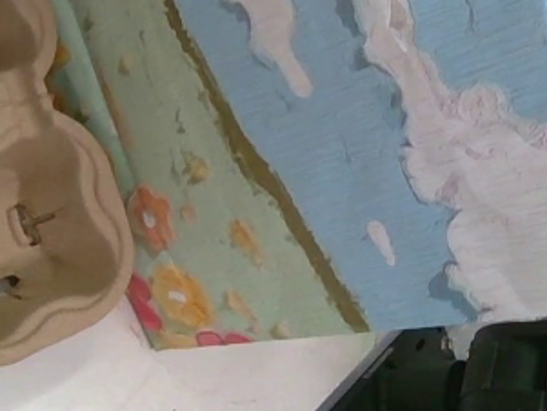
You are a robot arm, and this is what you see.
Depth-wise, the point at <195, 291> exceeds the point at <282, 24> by 92 mm.
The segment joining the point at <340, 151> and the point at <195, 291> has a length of 124 mm.
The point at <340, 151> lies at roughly 266 mm from the camera.
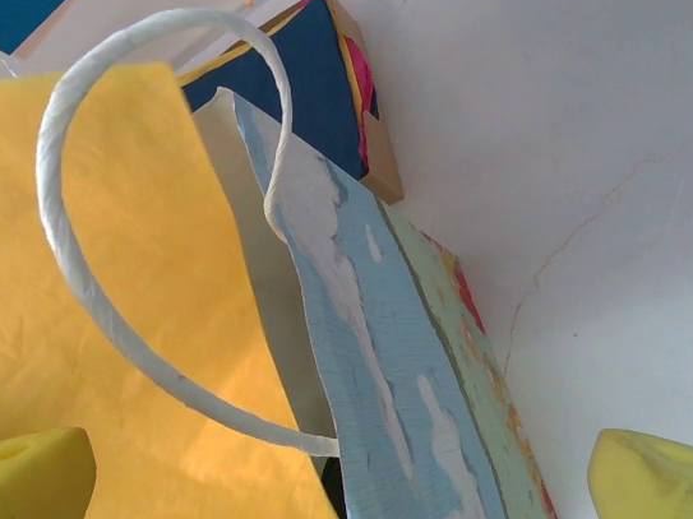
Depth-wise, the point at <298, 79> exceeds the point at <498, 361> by 99 mm.
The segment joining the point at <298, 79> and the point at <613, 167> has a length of 275 mm.
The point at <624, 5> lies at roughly 379 mm from the camera.
